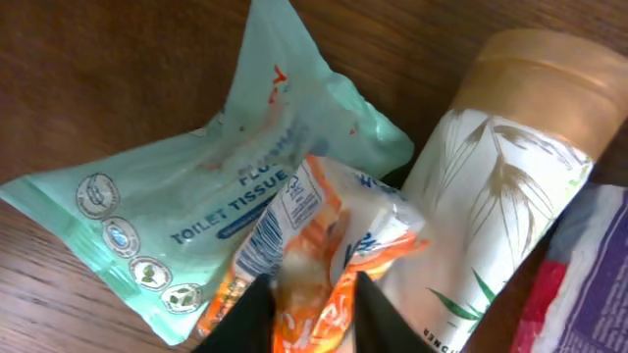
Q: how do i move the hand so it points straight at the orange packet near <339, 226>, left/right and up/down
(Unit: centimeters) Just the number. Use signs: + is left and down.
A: (-0.8, -2.1)
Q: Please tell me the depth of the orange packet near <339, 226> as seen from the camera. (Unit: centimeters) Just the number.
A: 9.0
